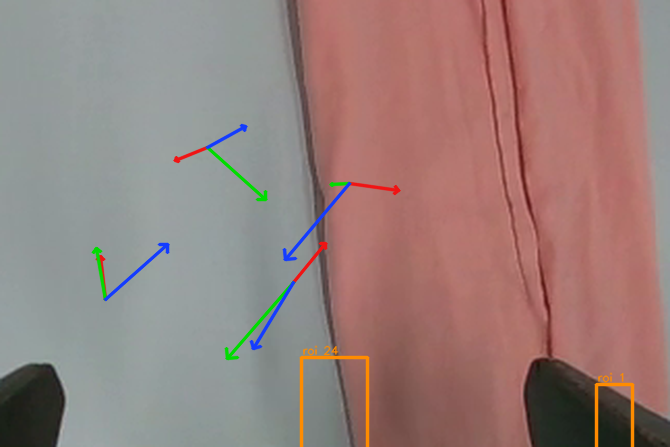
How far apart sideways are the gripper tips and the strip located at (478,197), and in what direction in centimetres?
Right 9.3 centimeters.

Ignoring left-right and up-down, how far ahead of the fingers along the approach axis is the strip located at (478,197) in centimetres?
21.1 centimeters.

